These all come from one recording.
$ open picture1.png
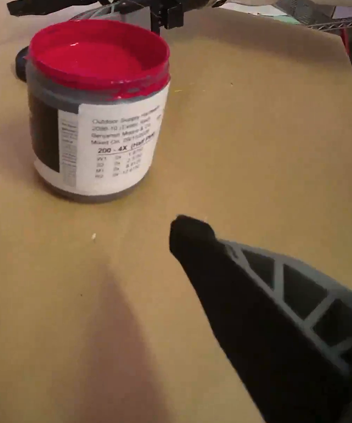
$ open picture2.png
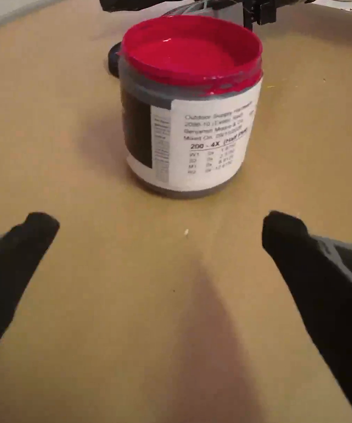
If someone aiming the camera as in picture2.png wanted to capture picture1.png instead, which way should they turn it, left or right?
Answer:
right
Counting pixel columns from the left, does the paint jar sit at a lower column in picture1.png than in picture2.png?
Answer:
yes
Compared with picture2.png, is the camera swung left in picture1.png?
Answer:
no
